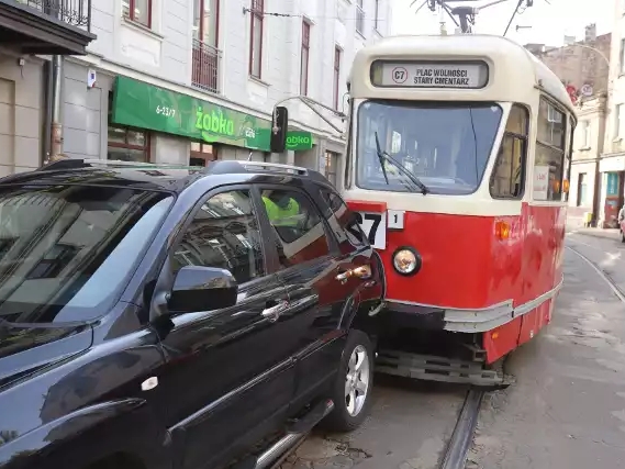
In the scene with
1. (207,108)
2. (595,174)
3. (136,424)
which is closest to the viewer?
(136,424)

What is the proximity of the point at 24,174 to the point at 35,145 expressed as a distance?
7.50m

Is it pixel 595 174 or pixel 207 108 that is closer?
pixel 207 108

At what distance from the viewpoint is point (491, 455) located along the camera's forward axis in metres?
4.31

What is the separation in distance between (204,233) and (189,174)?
356 millimetres

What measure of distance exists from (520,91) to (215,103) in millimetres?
11017

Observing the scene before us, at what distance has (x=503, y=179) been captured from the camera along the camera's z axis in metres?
5.43

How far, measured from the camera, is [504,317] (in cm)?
545

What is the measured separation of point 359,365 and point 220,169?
2.08 meters

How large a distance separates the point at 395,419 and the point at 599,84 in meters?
52.9

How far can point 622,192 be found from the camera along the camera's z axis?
3979 centimetres

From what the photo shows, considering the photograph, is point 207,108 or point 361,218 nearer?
point 361,218

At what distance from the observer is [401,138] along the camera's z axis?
18.6ft

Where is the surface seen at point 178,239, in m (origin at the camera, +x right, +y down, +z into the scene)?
(-0.61, 0.02, 2.85)

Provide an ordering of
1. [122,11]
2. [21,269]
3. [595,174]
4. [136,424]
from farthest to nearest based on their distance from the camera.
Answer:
[595,174]
[122,11]
[21,269]
[136,424]

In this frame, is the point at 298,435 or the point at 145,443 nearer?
the point at 145,443

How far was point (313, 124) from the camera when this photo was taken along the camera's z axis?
22.4 metres

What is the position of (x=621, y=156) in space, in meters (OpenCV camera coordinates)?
(18.86, -4.77, 38.59)

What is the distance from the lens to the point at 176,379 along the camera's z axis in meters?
2.58

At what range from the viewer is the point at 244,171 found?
3.58 m

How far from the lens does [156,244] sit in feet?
8.88

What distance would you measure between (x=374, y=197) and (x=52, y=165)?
2867mm

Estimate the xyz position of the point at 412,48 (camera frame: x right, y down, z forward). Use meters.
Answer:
(0.87, -1.62, 5.49)
